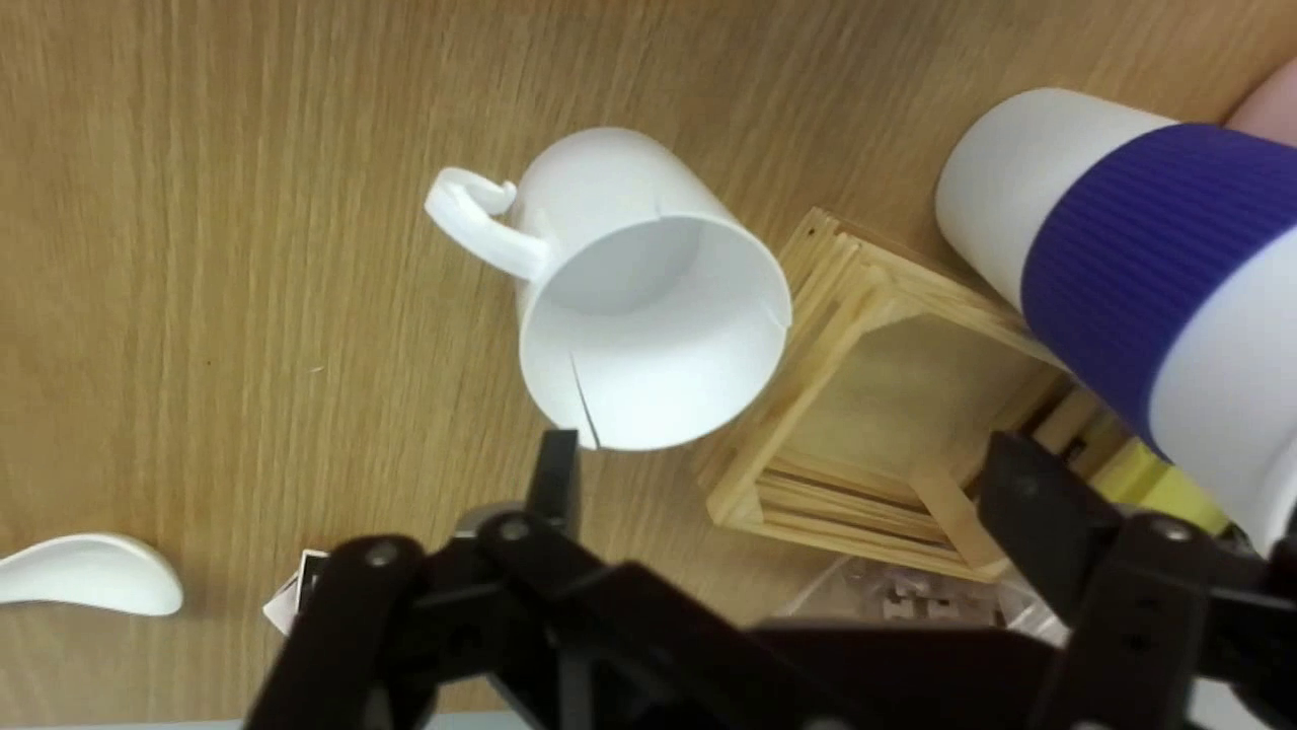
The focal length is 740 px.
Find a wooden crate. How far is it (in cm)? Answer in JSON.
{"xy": [839, 467], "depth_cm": 35.9}
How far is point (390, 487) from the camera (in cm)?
30.3
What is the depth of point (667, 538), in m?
0.364
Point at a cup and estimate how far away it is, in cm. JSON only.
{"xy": [655, 307], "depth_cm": 26.1}
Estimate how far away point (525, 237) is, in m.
0.185
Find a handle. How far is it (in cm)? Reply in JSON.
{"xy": [466, 199], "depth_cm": 18.2}
